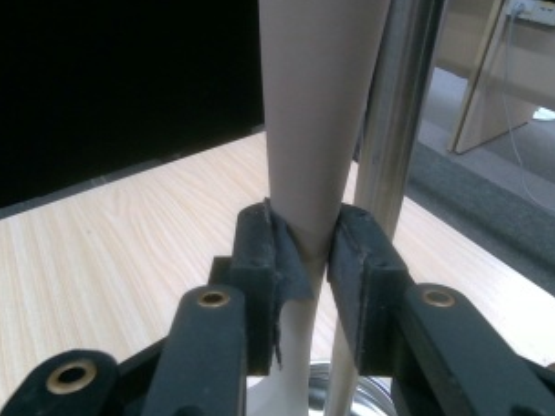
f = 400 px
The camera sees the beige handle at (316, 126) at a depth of 7.4 centimetres.
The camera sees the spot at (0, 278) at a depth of 44.6 centimetres.
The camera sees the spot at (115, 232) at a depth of 50.3 centimetres.
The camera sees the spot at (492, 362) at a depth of 5.6 centimetres.
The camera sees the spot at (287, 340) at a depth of 10.2 centimetres.
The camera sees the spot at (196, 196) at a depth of 56.1 centimetres.
